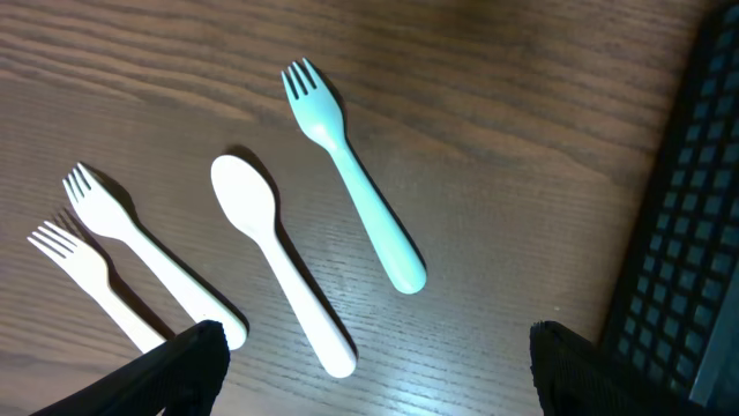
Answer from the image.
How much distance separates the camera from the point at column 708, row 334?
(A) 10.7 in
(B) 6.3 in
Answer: B
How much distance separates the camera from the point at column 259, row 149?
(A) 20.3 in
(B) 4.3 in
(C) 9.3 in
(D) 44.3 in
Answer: C
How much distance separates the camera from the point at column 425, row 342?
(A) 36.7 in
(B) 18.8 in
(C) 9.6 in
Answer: C
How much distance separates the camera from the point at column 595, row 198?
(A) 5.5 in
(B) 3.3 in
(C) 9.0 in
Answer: C
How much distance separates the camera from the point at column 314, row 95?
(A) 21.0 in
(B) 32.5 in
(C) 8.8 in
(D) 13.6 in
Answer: C
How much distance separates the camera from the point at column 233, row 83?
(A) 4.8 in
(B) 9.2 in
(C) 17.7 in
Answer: B
